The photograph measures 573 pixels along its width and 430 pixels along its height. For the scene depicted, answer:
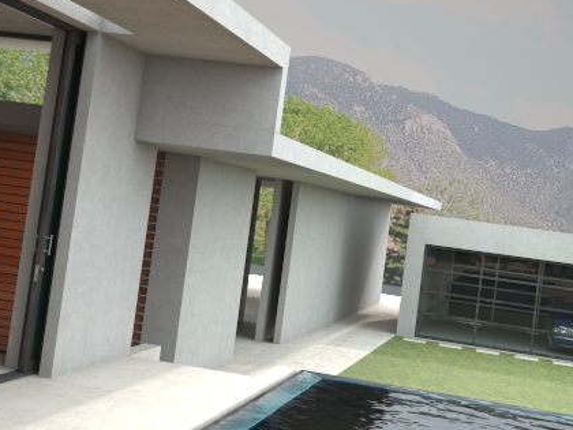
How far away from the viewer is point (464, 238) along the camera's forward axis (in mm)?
27598

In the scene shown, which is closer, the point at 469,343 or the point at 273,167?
the point at 273,167

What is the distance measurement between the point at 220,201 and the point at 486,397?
5.49 metres

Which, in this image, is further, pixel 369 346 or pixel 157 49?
pixel 369 346

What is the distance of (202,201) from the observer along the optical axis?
15703 millimetres

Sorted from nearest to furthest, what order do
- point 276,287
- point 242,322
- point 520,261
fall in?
point 276,287
point 242,322
point 520,261

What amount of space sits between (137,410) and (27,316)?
158cm

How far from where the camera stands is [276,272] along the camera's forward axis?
22897mm

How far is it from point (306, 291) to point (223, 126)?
12152 millimetres

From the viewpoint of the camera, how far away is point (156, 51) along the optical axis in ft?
40.4

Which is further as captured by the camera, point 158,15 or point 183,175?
point 183,175

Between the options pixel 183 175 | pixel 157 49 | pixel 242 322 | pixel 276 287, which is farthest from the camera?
pixel 242 322

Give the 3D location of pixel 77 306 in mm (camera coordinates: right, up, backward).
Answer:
(-2025, -877, -11685)

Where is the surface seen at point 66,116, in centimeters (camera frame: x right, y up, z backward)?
(-209, 93, -1131)

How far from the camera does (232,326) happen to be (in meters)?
18.3

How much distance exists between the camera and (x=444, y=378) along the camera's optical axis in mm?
20721

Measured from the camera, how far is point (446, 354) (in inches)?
989

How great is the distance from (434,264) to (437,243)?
19.4 inches

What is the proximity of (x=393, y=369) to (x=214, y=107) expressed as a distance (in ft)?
31.8

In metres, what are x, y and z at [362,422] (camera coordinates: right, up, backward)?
(0.69, -1.89, -11.36)

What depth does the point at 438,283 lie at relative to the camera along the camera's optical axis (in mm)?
27842

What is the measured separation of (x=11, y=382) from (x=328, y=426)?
2.83 m

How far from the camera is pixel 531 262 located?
2745cm
